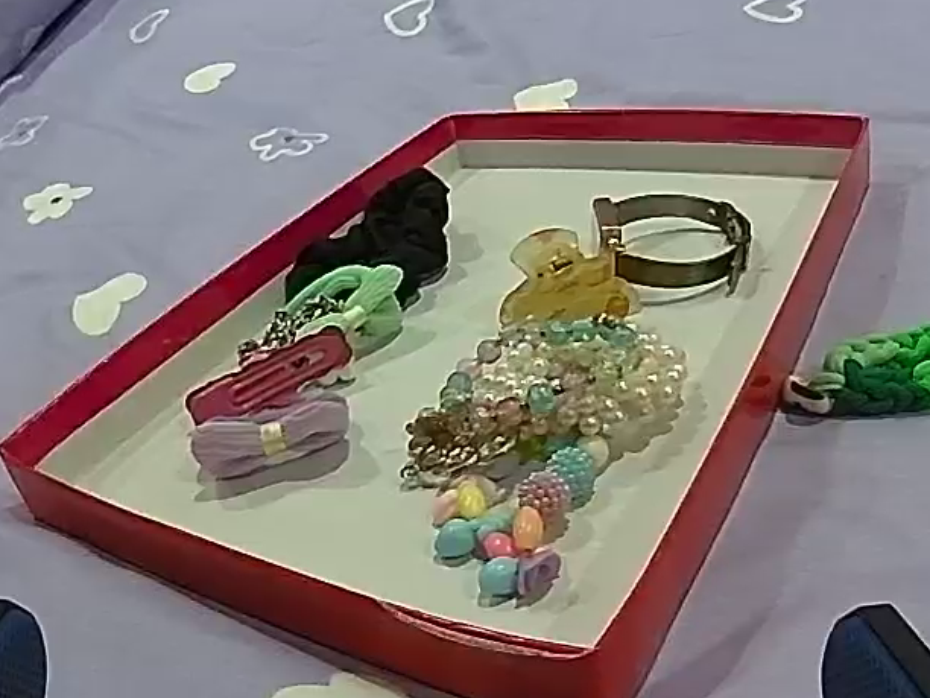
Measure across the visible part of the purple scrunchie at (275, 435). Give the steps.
Physical size ≈ 4.9 cm
Edge pixels: (194, 455), (348, 418)
Size in pixels = sqrt((348 - 194)^2 + (455 - 418)^2) = 158 px
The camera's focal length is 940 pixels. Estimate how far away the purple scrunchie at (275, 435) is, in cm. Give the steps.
Distance from the camera = focal length * physical size / size in pixels = 940 * 4.9 / 158 = 29.2 cm
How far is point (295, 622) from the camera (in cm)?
20.8
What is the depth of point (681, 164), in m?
0.41
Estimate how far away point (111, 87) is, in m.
0.65
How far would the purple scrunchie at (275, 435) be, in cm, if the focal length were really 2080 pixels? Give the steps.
Distance from the camera = focal length * physical size / size in pixels = 2080 * 4.9 / 158 = 64.5 cm
